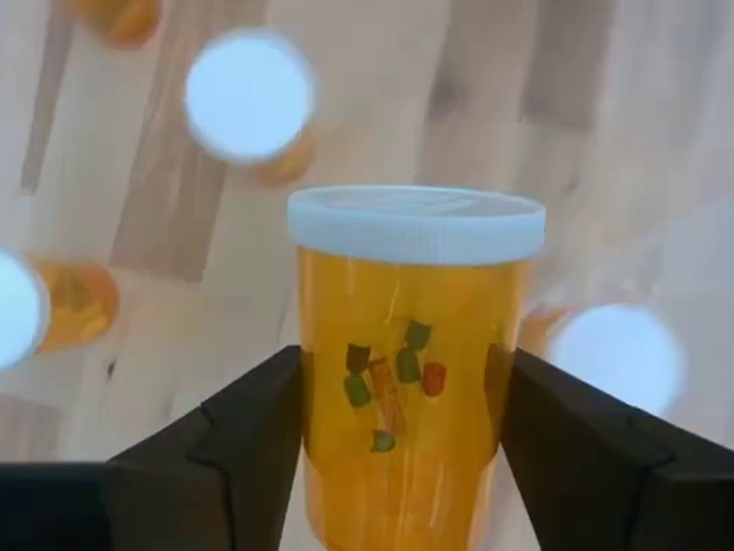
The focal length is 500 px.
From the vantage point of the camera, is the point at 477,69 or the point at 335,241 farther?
the point at 477,69

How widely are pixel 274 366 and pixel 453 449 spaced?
3.5cm

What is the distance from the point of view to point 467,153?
0.243 metres

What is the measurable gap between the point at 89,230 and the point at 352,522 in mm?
213

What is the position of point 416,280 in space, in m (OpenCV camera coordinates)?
(0.007, 0.001, 0.074)

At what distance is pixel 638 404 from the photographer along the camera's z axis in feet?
0.562

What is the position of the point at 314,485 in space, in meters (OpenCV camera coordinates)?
(-0.010, 0.039, 0.092)

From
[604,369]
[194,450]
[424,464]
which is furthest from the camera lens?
[604,369]

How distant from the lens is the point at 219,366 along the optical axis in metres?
0.240

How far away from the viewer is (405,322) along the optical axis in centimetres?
7.6

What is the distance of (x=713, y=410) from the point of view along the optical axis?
0.243m

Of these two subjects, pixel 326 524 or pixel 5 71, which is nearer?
pixel 326 524

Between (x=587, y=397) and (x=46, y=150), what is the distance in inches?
10.38

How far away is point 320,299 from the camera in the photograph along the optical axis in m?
0.082

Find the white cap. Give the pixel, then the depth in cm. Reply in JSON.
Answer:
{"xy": [415, 222], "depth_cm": 7.2}

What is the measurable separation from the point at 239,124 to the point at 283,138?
1.7 cm

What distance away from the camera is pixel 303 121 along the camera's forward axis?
0.176 m

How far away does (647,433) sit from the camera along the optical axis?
66 mm
